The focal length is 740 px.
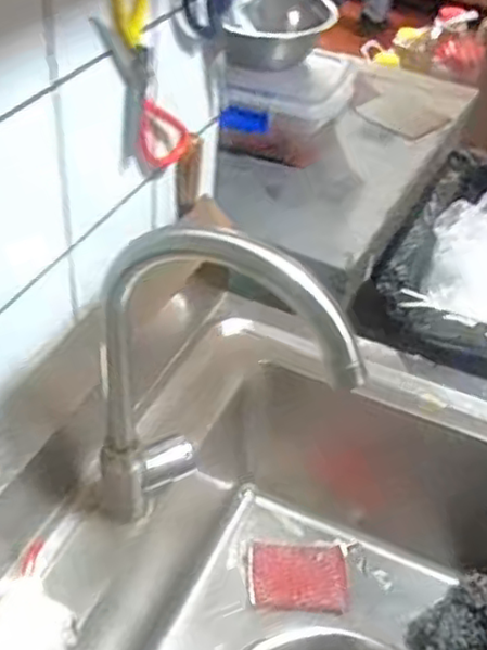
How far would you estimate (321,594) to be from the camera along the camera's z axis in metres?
0.892

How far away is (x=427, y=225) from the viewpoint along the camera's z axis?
1036mm

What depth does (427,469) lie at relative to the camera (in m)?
0.881

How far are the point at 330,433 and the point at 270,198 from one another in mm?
322

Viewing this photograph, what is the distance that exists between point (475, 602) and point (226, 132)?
0.677 meters

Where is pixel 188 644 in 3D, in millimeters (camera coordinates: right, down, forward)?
(-63, 361, 834)

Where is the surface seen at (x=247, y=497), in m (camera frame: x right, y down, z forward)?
(0.005, 0.225, 0.967)

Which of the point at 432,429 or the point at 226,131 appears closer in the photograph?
the point at 432,429

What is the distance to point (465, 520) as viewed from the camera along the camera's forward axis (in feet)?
2.881

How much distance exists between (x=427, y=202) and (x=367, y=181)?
0.335 ft

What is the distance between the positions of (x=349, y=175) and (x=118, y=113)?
49.4 cm

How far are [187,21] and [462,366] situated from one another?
1.568ft

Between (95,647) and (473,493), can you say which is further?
(473,493)

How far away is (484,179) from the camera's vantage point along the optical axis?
3.840 feet

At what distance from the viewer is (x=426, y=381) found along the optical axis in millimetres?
831

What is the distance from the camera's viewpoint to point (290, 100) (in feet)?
3.407

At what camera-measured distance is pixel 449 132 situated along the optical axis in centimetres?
118.4

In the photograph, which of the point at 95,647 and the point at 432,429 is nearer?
the point at 95,647

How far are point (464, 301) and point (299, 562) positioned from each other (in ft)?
1.338

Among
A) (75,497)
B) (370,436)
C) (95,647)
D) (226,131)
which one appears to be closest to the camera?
(75,497)

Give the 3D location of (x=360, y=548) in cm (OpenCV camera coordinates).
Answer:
(14.7, 28.1, 93.4)

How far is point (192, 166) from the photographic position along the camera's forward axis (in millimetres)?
785

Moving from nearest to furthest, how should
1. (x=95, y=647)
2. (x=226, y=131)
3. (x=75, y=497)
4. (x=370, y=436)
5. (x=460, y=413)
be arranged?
(x=75, y=497)
(x=95, y=647)
(x=460, y=413)
(x=370, y=436)
(x=226, y=131)
